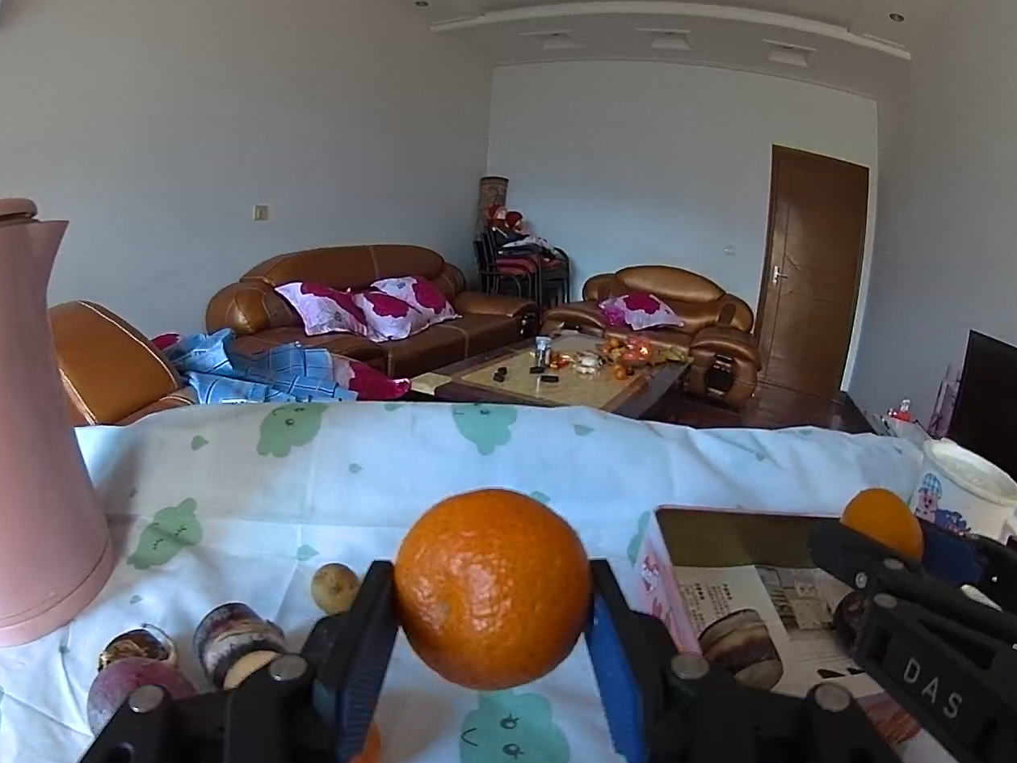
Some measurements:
[request] If this photo were flipped horizontally, which side of the round orange citrus fruit at 492,571 would the purple fruit at 110,688 appear on, left or right?
[reply] right
[request] If you cut the photo vertically between the round orange citrus fruit at 492,571 and the purple fruit at 110,688, would the purple fruit at 110,688 be on the left-hand piece?
[reply] yes
